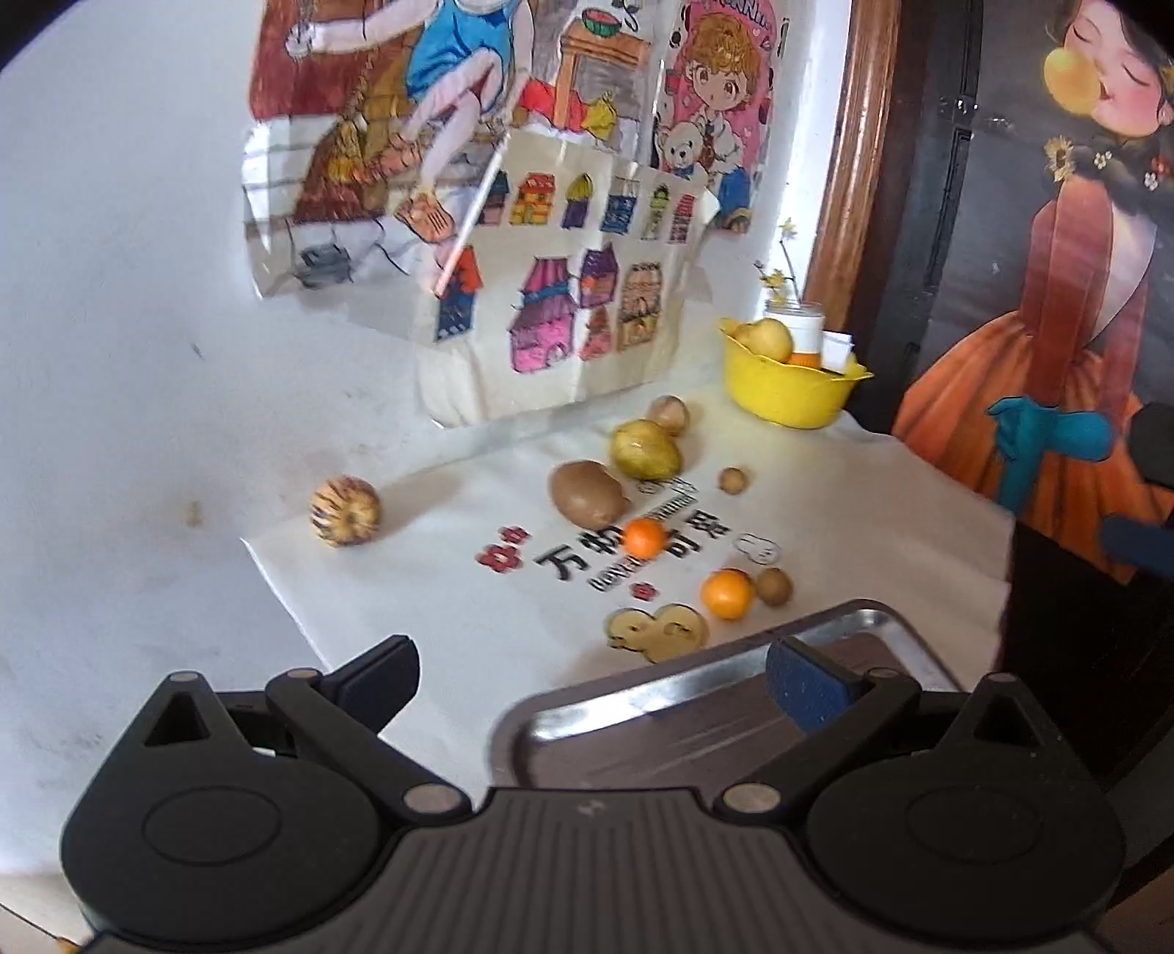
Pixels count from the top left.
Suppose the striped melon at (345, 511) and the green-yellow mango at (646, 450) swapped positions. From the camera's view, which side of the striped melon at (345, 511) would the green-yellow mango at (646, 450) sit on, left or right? left
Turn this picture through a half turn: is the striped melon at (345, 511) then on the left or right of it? right
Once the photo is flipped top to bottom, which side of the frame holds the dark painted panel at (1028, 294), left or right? right
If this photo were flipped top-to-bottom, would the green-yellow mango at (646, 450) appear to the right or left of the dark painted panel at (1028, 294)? left
